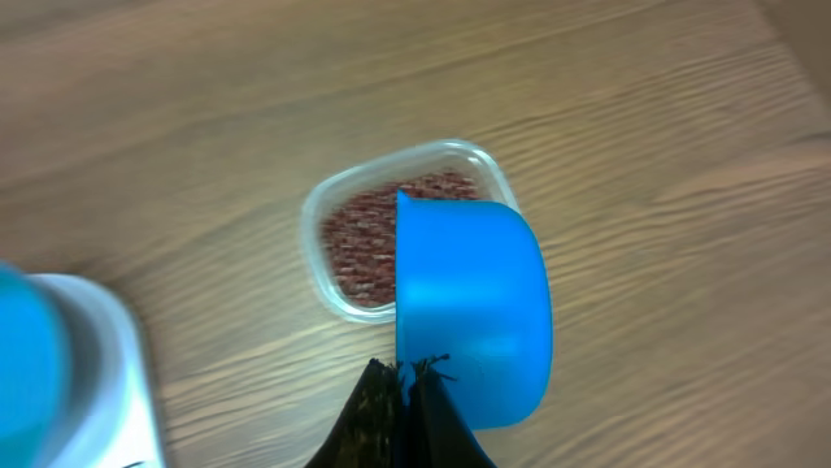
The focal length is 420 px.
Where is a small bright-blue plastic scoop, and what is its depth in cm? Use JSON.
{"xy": [474, 316], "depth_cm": 11.3}
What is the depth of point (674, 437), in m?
0.357
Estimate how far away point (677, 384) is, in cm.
36.9
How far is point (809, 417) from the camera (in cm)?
37.1
